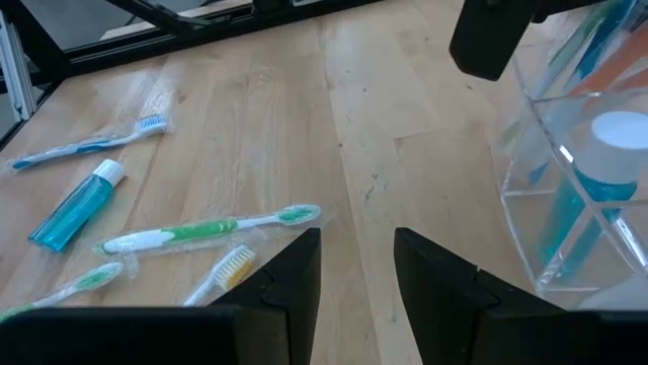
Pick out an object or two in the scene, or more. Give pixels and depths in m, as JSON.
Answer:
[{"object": "cup", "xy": [527, 219], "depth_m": 0.210}]

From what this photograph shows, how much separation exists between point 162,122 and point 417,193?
0.282m

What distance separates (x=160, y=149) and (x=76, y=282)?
0.154 meters

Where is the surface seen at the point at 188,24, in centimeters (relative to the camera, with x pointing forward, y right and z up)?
(49.7, -21.0, 24.4)

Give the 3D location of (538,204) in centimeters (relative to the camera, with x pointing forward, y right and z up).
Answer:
(21.5, 14.1, -1.3)

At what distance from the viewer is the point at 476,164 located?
0.810ft

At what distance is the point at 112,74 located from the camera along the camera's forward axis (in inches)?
19.84

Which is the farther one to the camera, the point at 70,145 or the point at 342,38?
the point at 342,38

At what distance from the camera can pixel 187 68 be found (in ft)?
1.517

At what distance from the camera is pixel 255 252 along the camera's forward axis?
0.232 meters

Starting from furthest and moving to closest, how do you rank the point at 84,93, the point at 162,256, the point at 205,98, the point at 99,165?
1. the point at 84,93
2. the point at 205,98
3. the point at 99,165
4. the point at 162,256

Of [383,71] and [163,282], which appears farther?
[383,71]

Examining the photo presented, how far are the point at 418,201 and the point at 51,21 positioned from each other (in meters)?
0.646

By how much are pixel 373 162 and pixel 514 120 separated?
0.407 ft

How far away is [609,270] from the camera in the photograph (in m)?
0.179

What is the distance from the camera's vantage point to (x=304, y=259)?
79mm

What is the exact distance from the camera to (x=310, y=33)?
18.13 inches

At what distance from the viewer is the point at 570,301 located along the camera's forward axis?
0.561 ft
